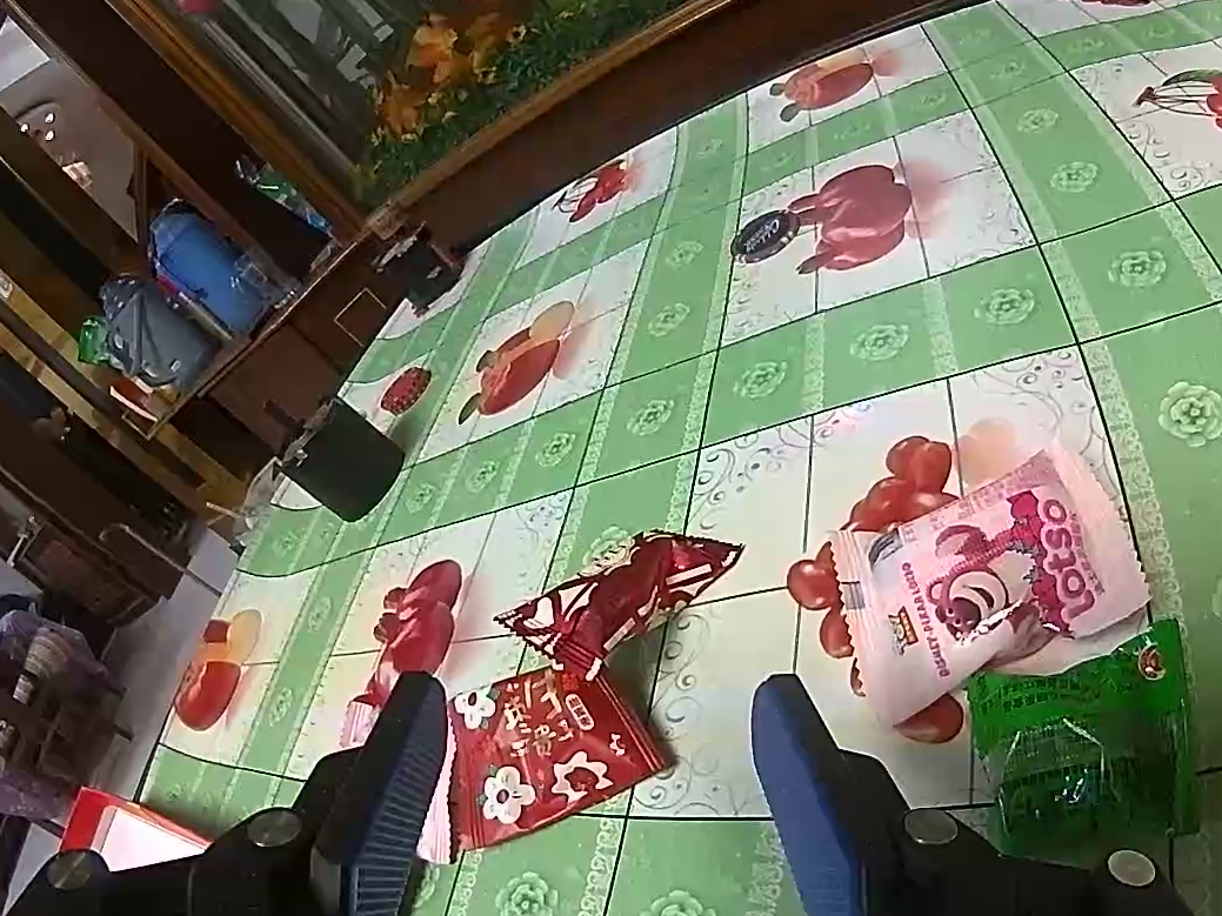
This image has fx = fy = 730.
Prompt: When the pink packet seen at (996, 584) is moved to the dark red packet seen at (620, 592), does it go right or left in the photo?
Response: left

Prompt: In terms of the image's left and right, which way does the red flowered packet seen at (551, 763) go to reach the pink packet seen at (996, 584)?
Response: right

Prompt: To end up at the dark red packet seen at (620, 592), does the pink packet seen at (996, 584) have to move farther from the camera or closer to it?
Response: farther

